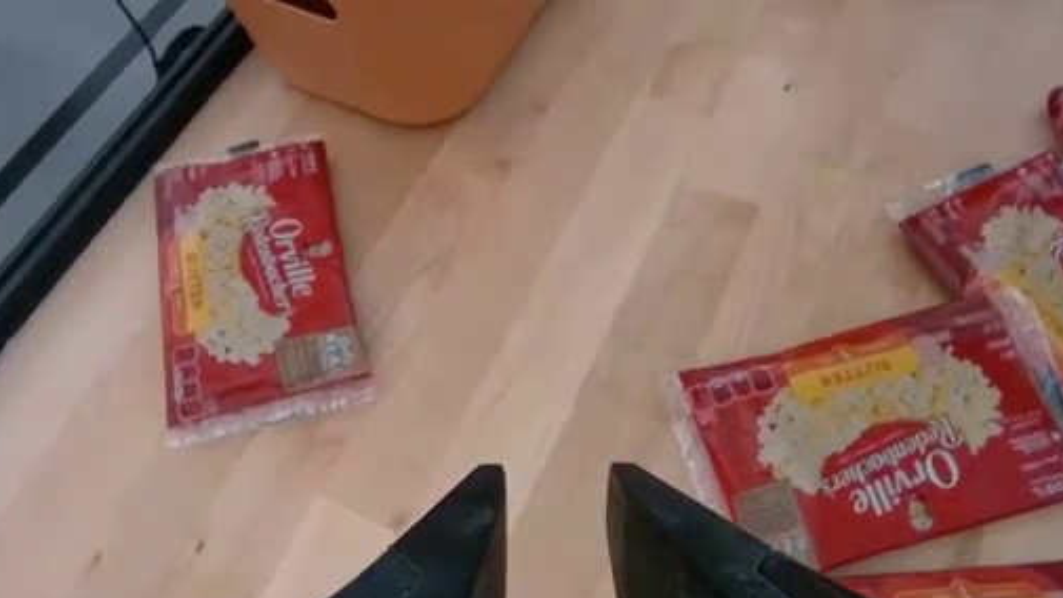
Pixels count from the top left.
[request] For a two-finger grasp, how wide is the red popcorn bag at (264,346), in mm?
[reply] 99mm.
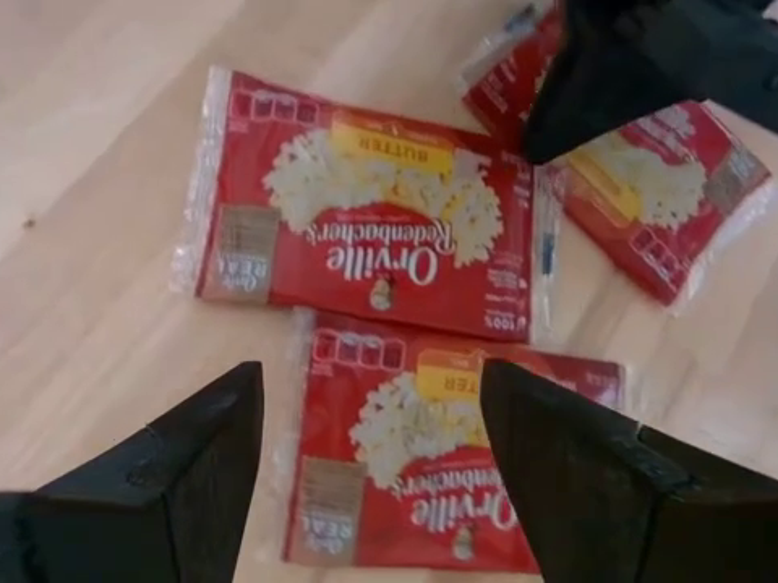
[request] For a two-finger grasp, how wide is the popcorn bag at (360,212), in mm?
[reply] 99mm.
